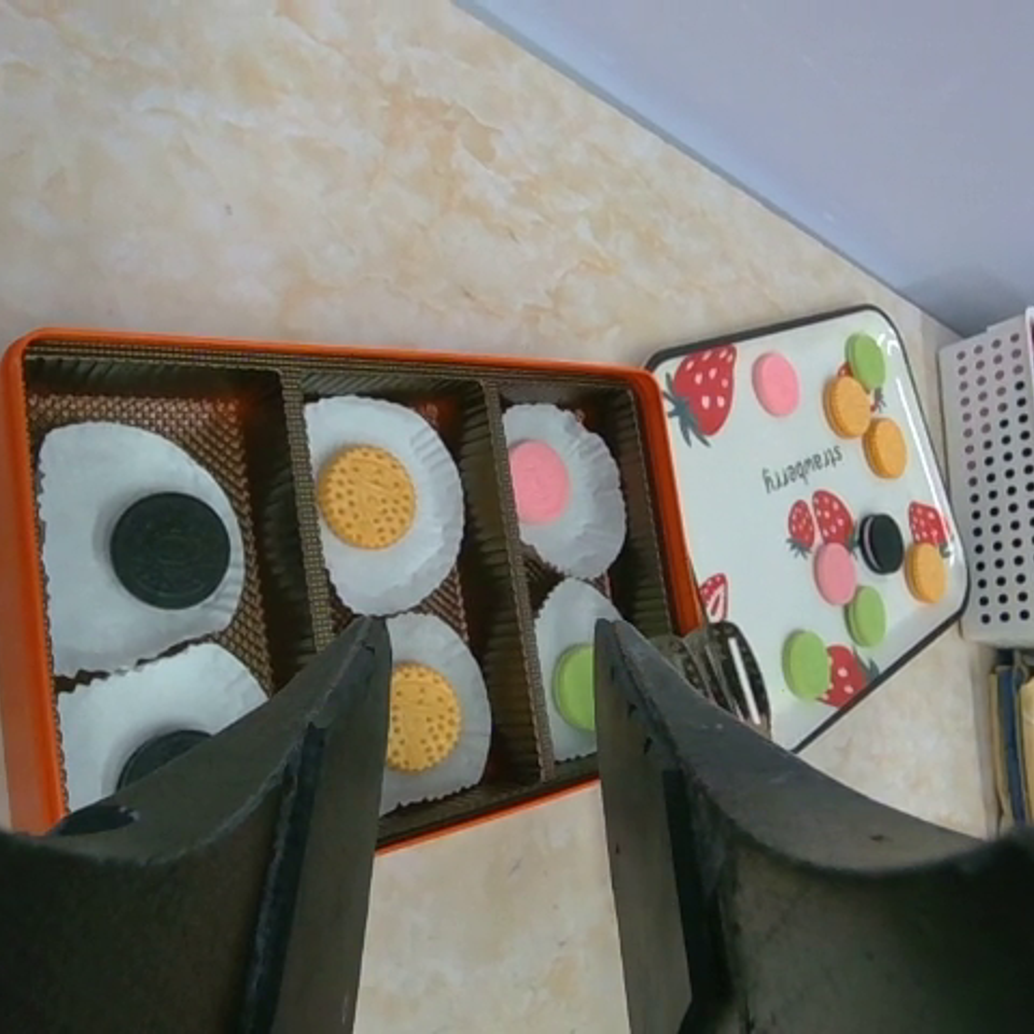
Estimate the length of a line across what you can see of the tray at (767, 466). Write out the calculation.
Physical span ≈ 27.1 cm
Edge pixels: (769, 330), (861, 700)
Apparent span = √((861 − 769)² + (700 − 330)²) = 381 px
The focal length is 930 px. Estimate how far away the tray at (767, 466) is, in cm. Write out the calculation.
Distance = focal length × physical span / apparent span = 930 × 27.1 / 381 = 66.1 cm
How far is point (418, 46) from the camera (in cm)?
51.1
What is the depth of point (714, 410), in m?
0.61
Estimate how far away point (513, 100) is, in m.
0.55
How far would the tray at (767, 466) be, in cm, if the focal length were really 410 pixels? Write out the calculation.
Distance = focal length × physical span / apparent span = 410 × 27.1 / 381 = 29.2 cm
